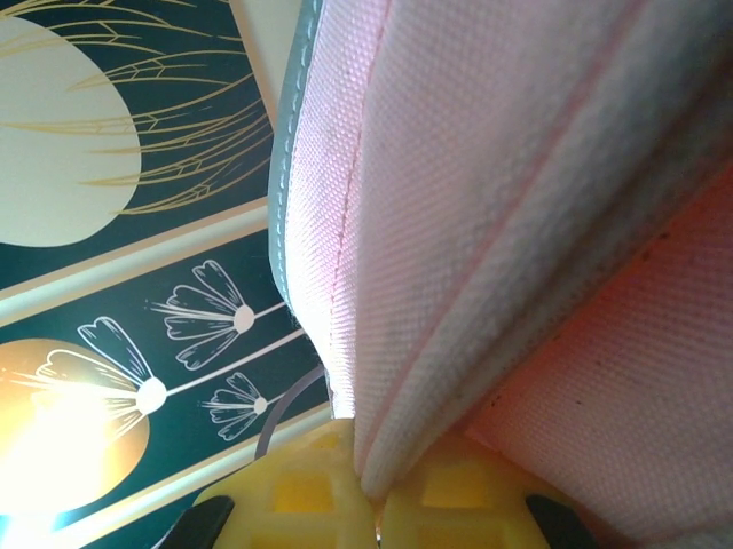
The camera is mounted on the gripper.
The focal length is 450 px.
Prompt: which one closer to camera, the surface at (379, 213) or the surface at (624, 105)?
Response: Comparing the surface at (379, 213) with the surface at (624, 105), the nearer to the camera is the surface at (624, 105).

Prompt: which one closer to camera, the surface at (148, 62) or the surface at (129, 395)?
Response: Comparing the surface at (148, 62) with the surface at (129, 395), the nearer to the camera is the surface at (148, 62).

Prompt: Distance of the surface at (116, 351) relative to the surface at (86, 517) in inches?
Response: The vector from the surface at (86, 517) to the surface at (116, 351) has a length of 10.3 inches.

Prompt: Report the depth value at the surface at (86, 517). I need it in inches.
Response: The distance from the camera to the surface at (86, 517) comes out to 25.7 inches.

Prompt: Can you measure the surface at (624, 105) to the surface at (379, 213) in inches?
Response: Measured point to point, the surface at (624, 105) and the surface at (379, 213) are 1.5 inches apart.

Prompt: What's the distance from my viewpoint to the surface at (135, 345) in inches?
Response: From the viewpoint of this photo, the surface at (135, 345) is 24.5 inches away.

